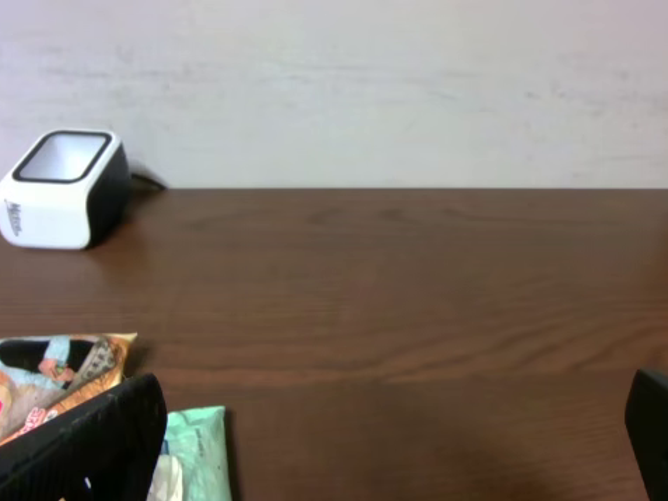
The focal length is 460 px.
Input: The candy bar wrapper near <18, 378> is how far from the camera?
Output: 0.25 meters
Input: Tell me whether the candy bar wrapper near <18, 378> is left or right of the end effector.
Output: left
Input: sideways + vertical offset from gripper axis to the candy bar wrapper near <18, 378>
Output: 0.21 meters to the left / 0.10 meters down
